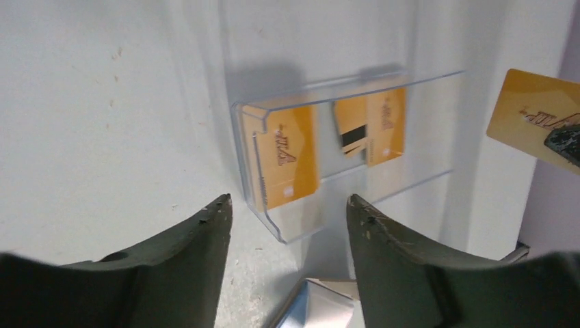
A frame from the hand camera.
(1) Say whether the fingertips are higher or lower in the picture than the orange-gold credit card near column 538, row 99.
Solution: lower
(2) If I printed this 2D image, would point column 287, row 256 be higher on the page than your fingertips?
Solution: no
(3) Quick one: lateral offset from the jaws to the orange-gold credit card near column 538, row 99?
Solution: 6.4 in to the right
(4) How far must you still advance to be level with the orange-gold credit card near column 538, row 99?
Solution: 2.9 in
